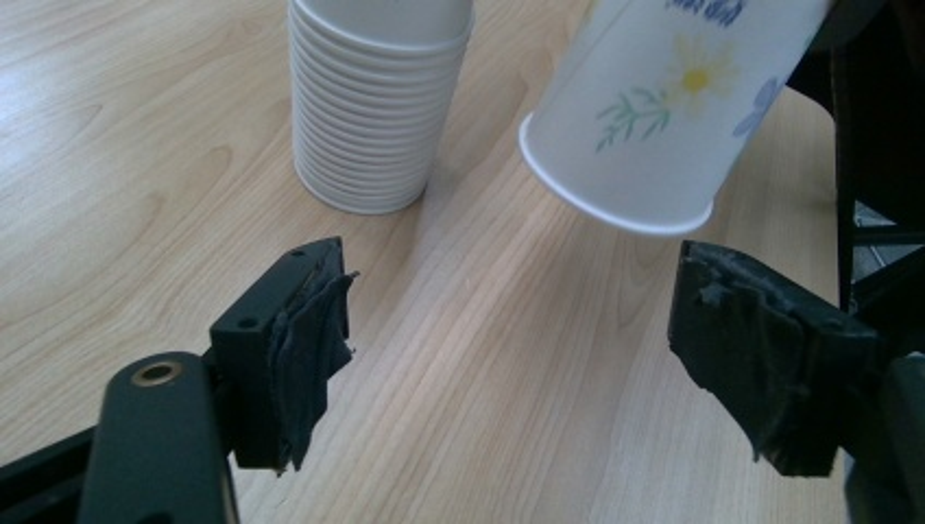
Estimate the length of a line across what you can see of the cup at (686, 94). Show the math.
Actual size: about 5.6 cm
Edges: (580, 32), (752, 132)
Apparent size = sqrt((752 - 580)^2 + (132 - 32)^2) = 199 px
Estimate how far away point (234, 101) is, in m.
0.262
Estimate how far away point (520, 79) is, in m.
0.341
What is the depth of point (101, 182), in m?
0.215
